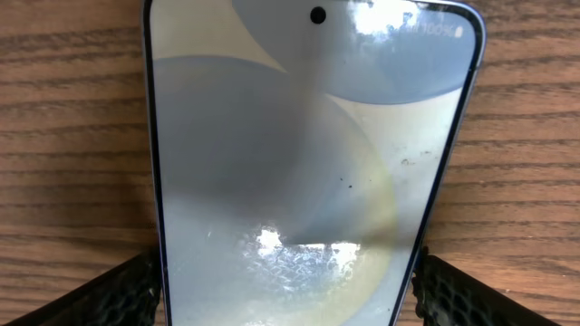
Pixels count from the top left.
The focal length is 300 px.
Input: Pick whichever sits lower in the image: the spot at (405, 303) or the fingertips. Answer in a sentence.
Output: The spot at (405, 303) is lower in the image.
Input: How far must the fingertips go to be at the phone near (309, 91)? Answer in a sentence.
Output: From the fingertips, the distance to the phone near (309, 91) comes to 5.8 cm.
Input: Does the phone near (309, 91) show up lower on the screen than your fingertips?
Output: No.
